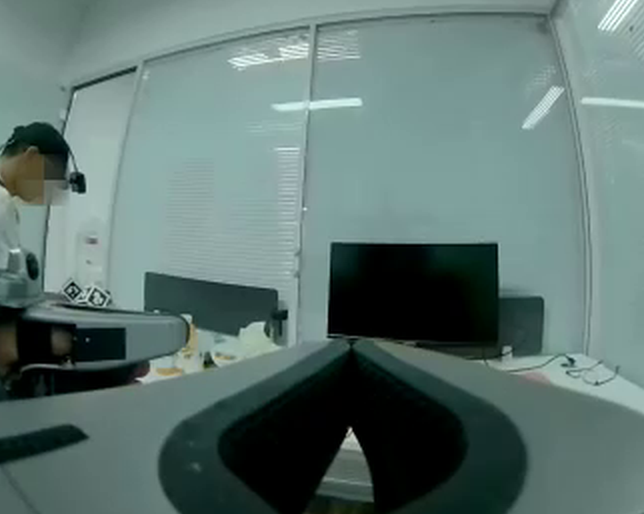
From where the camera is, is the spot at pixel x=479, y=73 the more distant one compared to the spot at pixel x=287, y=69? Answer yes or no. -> No
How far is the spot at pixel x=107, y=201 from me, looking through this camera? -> Roughly 1.82 m
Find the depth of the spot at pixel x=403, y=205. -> Roughly 1.24 m
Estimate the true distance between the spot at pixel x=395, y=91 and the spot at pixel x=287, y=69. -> Roughly 0.60 m
